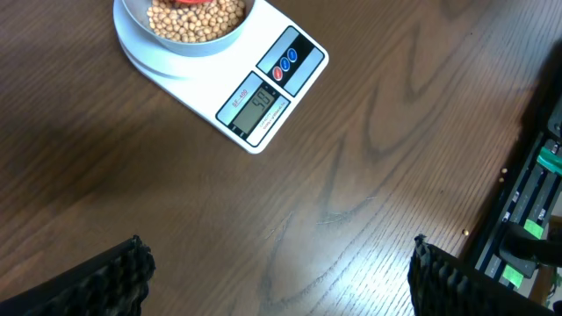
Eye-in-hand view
Teleop question: on the wrist feed, do I drive up or down to aim at the bowl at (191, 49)?
up
What's the lateral misalignment of the scale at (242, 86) relative to the jaws in centimetres?
left 4.3 cm
how far forward must the claw go to be level with the scale
Measure in centimetres.
24.0 cm
What's the tool-frame vertical offset between the gripper's line and the scale in centimetres?
up 0.6 cm
Left or right: which way must the jaws travel to line up with the bowl?
left
